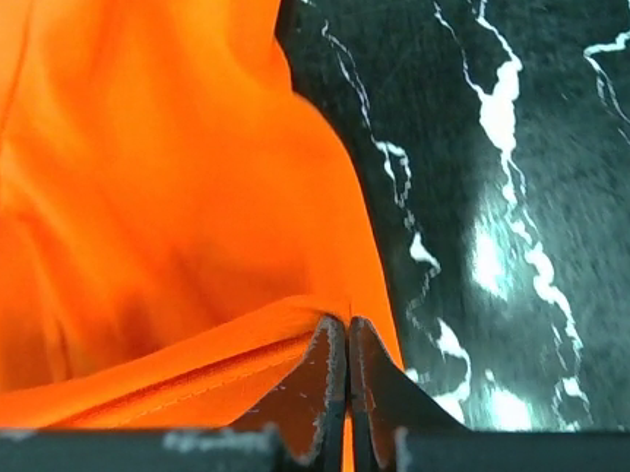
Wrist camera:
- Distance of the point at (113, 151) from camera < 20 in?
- Yes
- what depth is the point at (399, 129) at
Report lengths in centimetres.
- It's roughly 18.9 cm from the lens.
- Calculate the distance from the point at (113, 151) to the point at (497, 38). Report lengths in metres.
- Best guess: 0.132 m.
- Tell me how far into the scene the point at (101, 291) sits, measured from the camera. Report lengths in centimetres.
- I'd say 20.1 cm.
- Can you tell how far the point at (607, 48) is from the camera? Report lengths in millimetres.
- Estimated at 173 mm.
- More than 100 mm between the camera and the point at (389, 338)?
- Yes
